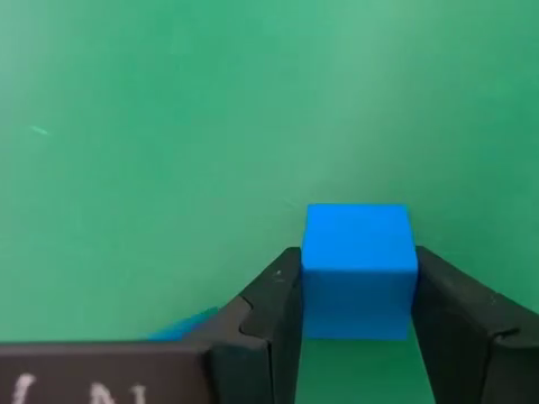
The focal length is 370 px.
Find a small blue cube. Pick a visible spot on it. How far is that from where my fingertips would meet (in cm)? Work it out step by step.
Where the fingertips would meet: pixel (353, 269), depth: about 11.0 cm
Small blue cube: pixel (359, 269), depth: about 9.1 cm
Ahead = object depth - fingertip depth = 9.1 - 11.0 = -1.9 cm
Right of the fingertips: about 0.0 cm
Down from the fingertips: about -0.3 cm
Straight-line distance = sqrt(ahead^2 + right^2 + down^2) = sqrt((-1.9)^2 + 0.0^2 + (-0.3)^2) = 1.9 cm
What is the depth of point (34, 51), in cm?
13.3
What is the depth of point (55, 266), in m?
0.118
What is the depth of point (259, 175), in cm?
12.1
